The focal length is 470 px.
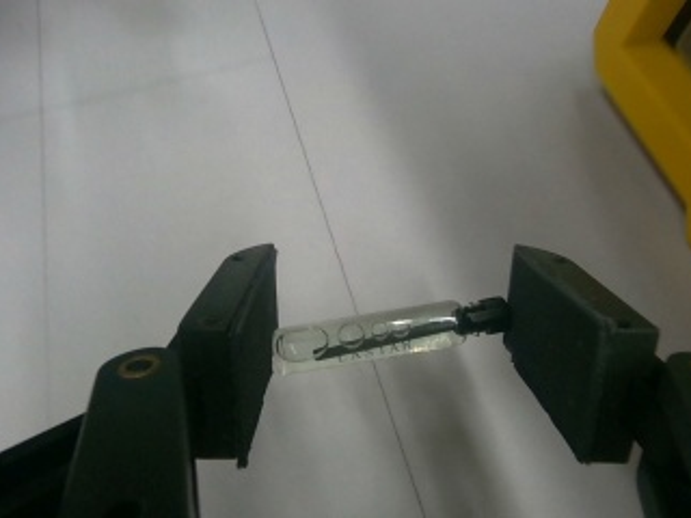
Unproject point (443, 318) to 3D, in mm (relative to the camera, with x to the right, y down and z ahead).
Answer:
(18, 11, 85)

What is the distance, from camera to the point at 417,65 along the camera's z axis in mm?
186

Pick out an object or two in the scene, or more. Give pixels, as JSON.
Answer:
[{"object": "small clear glass vial", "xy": [376, 344]}]

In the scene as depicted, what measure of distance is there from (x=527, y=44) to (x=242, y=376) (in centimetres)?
18.2

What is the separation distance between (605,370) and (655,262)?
0.100 m

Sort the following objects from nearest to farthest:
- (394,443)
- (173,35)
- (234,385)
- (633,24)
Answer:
(234,385), (394,443), (633,24), (173,35)

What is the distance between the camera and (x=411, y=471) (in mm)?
125

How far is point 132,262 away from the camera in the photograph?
0.502 feet

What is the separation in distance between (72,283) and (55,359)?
2.4cm

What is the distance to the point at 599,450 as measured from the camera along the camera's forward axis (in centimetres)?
7.2

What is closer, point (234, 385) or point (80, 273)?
point (234, 385)

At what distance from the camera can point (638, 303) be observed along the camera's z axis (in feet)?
0.465

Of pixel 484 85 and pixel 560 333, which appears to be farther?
pixel 484 85

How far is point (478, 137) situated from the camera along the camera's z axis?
0.170 m

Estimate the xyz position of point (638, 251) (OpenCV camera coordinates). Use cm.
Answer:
(9.4, -0.2, 14.9)

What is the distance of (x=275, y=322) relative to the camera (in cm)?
9.7

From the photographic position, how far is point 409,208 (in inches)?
6.25

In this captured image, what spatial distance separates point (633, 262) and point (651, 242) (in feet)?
0.033
